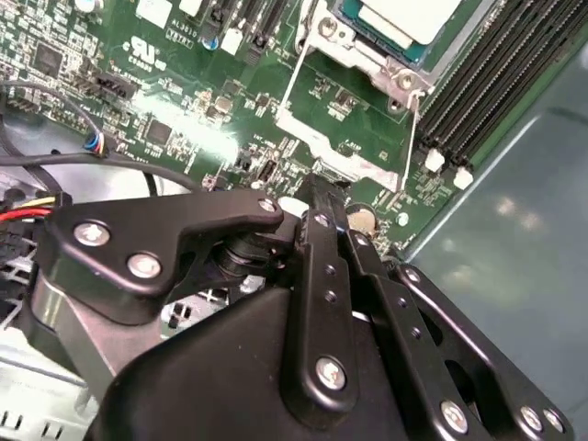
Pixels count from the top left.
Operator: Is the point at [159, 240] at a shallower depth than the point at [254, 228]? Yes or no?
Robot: Yes.
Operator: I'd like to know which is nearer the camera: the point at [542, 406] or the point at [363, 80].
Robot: The point at [542, 406].
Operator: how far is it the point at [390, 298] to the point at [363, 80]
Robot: 0.126 m.
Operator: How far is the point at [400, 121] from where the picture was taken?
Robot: 0.192 m.
